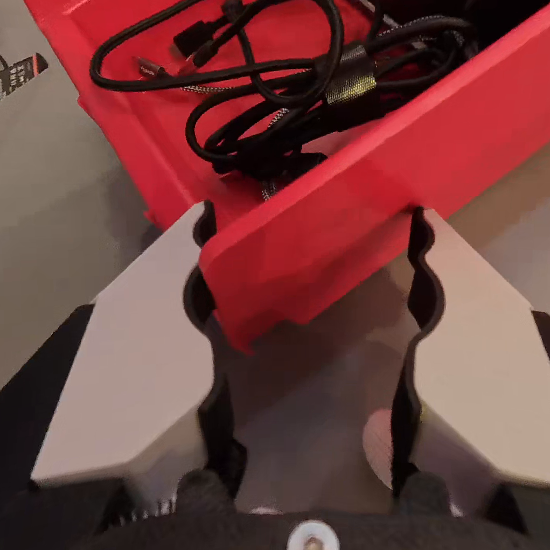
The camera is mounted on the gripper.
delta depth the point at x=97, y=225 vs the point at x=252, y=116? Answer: Around 2.1 inches deeper.
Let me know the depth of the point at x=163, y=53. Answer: 9.7 inches or so.
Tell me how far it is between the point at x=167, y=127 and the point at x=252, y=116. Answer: Roughly 2.8 inches in a straight line.
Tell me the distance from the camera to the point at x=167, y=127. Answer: The point at x=167, y=127 sits about 9.0 inches away.
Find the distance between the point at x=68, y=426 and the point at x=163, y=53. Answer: My estimate is 9.1 inches.
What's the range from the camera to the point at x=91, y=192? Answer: 9.6 inches, roughly.
